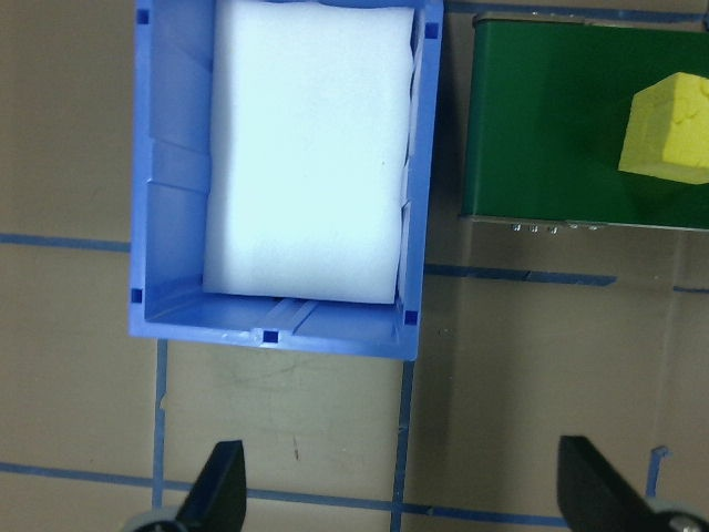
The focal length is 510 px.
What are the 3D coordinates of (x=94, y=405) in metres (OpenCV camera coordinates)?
(-0.268, 0.140, 0.519)

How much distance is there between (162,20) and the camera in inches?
13.89

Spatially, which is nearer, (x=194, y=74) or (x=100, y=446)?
(x=194, y=74)

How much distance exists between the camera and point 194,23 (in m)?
0.40

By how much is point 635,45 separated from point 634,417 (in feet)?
1.08

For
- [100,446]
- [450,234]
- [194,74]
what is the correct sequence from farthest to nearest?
[100,446] > [450,234] > [194,74]

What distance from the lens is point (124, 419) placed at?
0.52 m

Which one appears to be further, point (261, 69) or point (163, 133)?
point (261, 69)

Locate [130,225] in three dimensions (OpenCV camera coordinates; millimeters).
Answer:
(-222, -40, 497)

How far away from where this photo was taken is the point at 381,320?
41.9cm

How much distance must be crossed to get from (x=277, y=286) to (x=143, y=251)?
0.414ft

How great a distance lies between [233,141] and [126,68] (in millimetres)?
139

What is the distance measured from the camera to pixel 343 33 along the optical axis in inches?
17.07

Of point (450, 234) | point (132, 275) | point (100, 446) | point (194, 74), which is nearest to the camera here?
point (132, 275)

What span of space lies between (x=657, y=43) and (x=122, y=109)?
0.46m

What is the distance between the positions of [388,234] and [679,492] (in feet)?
1.23

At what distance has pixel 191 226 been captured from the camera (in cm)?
42.7

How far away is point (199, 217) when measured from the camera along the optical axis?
0.44 metres

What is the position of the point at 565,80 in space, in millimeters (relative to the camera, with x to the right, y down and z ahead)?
(157, -142, 390)

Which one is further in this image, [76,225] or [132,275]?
[76,225]

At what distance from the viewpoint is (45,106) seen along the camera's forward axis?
492 millimetres

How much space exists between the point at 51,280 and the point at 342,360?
0.985 ft

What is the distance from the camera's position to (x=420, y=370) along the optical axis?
492 mm
